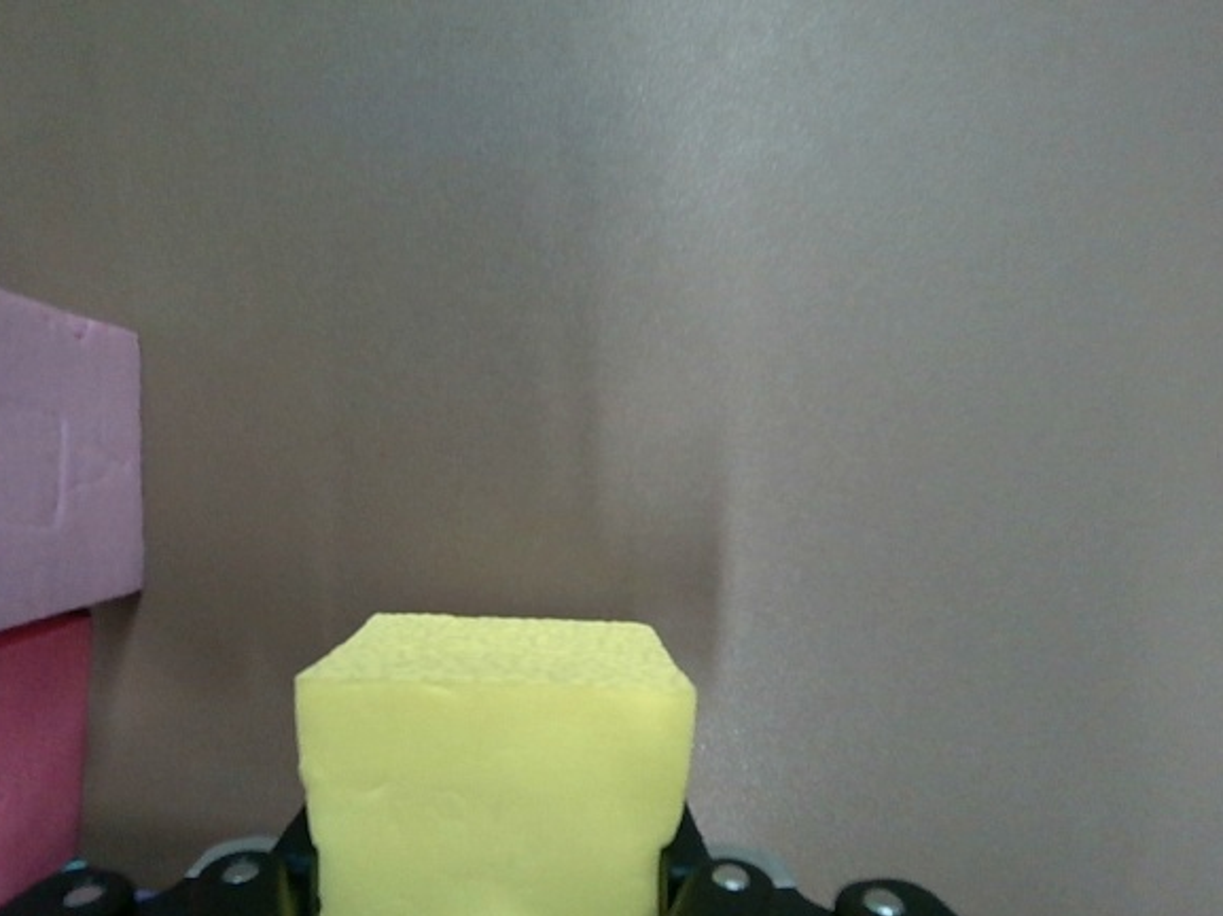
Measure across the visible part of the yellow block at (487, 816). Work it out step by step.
Actual span ≈ 5.5 cm
Opposite edges: (310, 816), (679, 816)
Span in pixels = 679 - 310 = 369 px
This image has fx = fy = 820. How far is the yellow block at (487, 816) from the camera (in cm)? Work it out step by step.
Depth = focal length × actual span / span in pixels = 820 × 5.5 / 369 = 12.2 cm
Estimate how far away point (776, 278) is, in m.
0.183
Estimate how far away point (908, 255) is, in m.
0.182
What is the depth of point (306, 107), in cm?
18.3
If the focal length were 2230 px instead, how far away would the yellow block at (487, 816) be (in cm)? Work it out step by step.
Depth = focal length × actual span / span in pixels = 2230 × 5.5 / 369 = 33.2 cm
